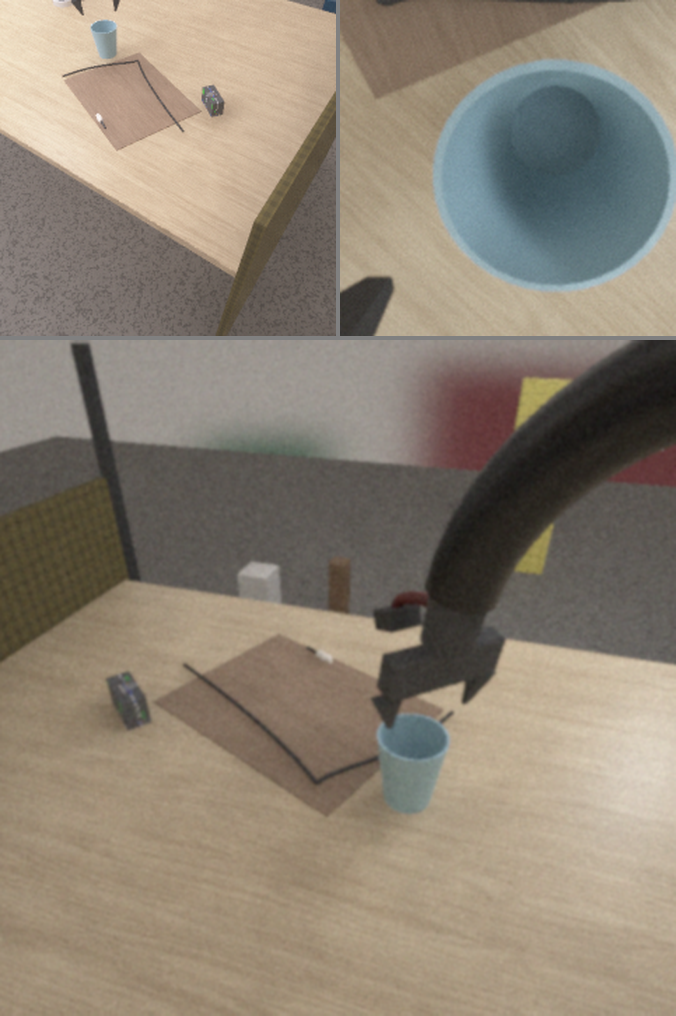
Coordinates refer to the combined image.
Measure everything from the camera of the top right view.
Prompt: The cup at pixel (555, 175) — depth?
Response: It's roughly 22.3 centimeters from the lens.

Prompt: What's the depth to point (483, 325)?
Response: The depth is 26.9 centimeters.

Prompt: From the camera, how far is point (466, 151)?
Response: Roughly 14.9 centimeters.

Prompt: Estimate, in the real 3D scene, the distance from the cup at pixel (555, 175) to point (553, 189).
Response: Just about 1.7 centimeters.

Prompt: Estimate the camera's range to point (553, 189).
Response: Maybe 20.8 centimeters.

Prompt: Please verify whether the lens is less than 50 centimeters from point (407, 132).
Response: yes

